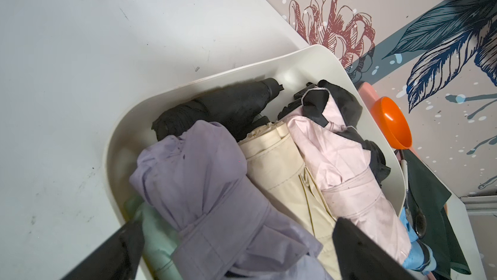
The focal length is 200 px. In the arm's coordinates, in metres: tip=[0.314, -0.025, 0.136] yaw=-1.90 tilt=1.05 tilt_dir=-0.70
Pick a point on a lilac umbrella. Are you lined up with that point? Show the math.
Lilac umbrella: pixel (204, 187)
Spot straight below the gripper: (209, 227)
Offset right in the image ≈ -0.007 m
Offset up in the image ≈ 0.020 m
Image right, in the arm's axes = (cos(yaw), sin(yaw)) = (cos(-1.90), sin(-1.90)) = (-0.323, -0.946)
Image up, in the arm's axes = (-sin(yaw), cos(yaw)) = (0.946, -0.323)
Move = offset right × image right + offset up × image up = -0.007 × (-0.323, -0.946) + 0.020 × (0.946, -0.323) = (0.021, 0.000) m
New position = tip + move = (0.314, -0.025) + (0.021, 0.000) = (0.335, -0.025) m
Length of the move = √(0.021² + 0.000²) = 0.021 m
Lined up (within 0.02 m)? 0.021 ≥ 0.02, so no
